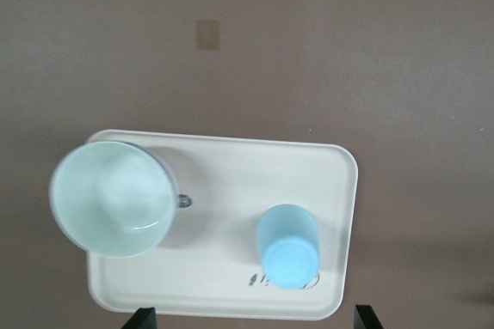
Query: The light blue cup at pixel (287, 242) sits on which side of the fingers, left or right?
Result: right
Query: Would moving the gripper 7 cm in its pointing direction leave it still before the light blue cup at pixel (287, 242)? (Y/N)
Result: Y
